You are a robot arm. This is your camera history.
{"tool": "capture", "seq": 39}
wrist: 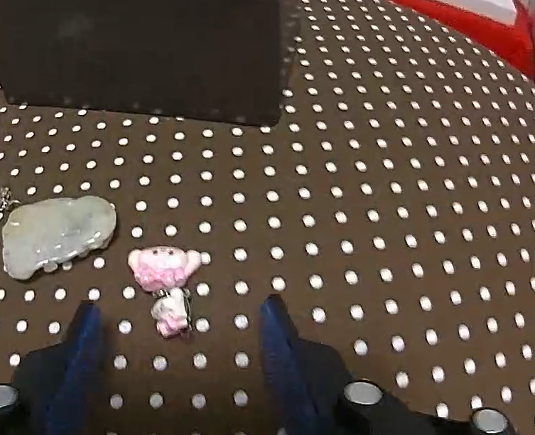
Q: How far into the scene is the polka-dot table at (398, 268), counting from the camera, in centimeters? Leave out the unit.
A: 14.3
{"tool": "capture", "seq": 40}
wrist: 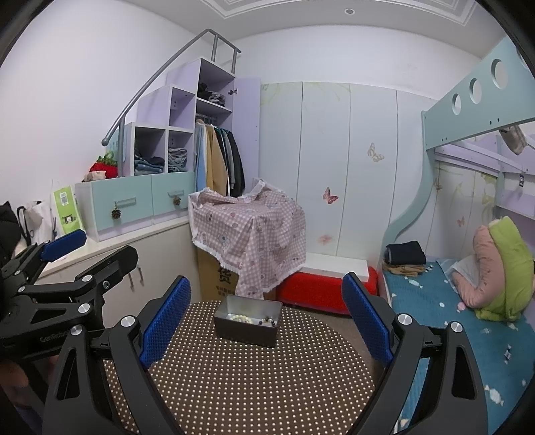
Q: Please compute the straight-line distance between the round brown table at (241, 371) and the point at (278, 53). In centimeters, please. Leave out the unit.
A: 219.9
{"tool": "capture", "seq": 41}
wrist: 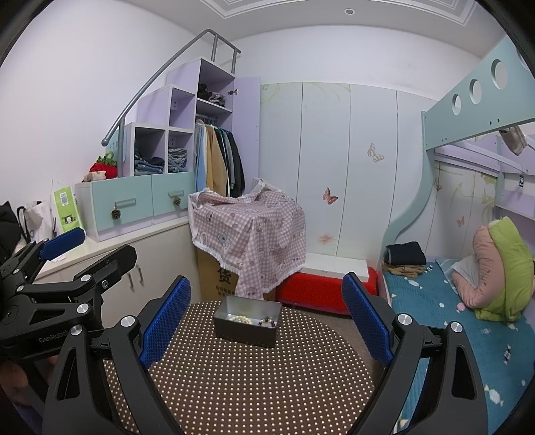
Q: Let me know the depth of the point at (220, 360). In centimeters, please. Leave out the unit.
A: 36.1
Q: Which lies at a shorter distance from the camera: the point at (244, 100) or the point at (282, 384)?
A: point at (282, 384)
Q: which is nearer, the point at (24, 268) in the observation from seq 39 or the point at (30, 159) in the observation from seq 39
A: point at (24, 268) in the observation from seq 39
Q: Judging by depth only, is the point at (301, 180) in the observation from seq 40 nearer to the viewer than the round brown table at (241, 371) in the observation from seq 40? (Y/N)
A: N
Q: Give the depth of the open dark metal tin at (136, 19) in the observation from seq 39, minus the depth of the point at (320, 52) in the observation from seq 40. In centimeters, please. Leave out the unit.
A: -117.1
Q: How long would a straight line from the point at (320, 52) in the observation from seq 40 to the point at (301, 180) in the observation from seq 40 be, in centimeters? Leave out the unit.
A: 122.9
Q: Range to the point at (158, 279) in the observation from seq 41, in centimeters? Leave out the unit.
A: 102.9
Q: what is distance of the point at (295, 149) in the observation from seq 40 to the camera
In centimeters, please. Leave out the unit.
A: 162.9
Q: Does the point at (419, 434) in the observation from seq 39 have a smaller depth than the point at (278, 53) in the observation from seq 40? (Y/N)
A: Y
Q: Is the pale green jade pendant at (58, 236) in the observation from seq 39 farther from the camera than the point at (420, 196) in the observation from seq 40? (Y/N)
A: N
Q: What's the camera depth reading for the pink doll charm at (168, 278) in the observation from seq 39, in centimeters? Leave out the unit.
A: 13.2
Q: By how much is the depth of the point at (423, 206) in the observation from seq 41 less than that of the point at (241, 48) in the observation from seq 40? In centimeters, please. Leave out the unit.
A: 28.0
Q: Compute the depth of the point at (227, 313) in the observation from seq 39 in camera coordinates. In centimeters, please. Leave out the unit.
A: 13.2
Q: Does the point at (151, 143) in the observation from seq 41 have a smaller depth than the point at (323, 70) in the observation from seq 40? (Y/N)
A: Y
